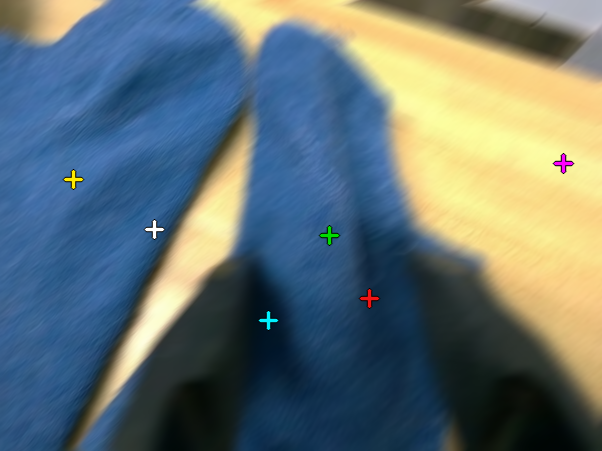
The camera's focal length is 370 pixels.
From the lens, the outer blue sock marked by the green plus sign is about 3.4 inches away.
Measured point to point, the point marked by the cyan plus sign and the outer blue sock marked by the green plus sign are 1.0 inches apart.
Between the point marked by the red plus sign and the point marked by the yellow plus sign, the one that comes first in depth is the point marked by the red plus sign.
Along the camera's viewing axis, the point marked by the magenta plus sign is 5.1 inches out.
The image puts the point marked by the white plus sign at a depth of 4.3 inches.
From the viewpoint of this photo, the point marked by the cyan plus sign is 3.4 inches away.
